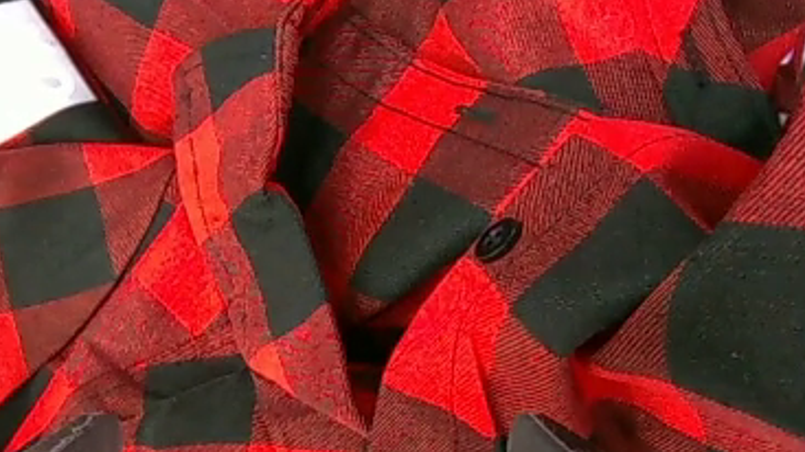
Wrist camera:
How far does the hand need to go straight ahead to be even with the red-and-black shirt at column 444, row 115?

Estimated 12.6 centimetres.

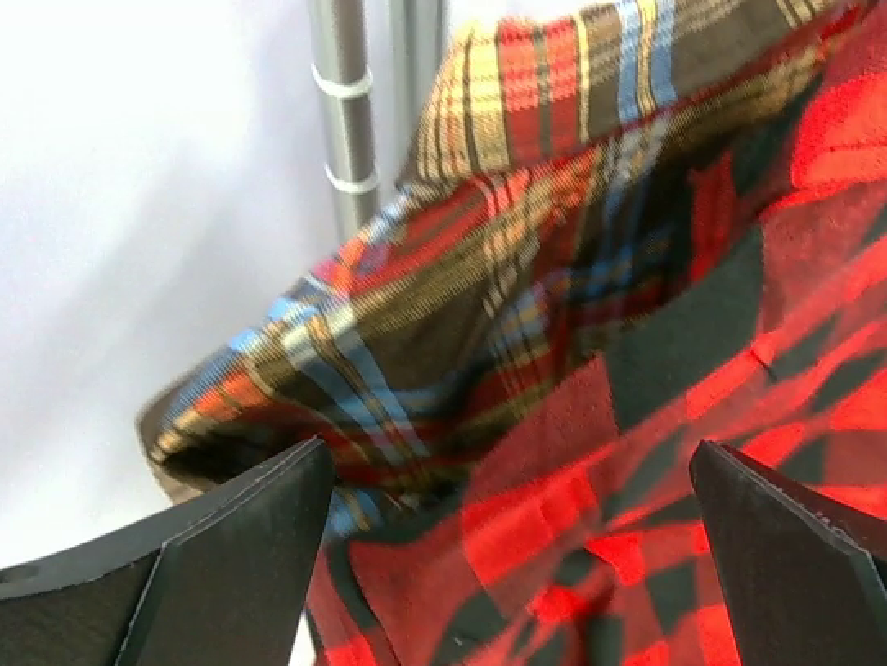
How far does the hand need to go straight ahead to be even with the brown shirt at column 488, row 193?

Estimated 7.4 centimetres.

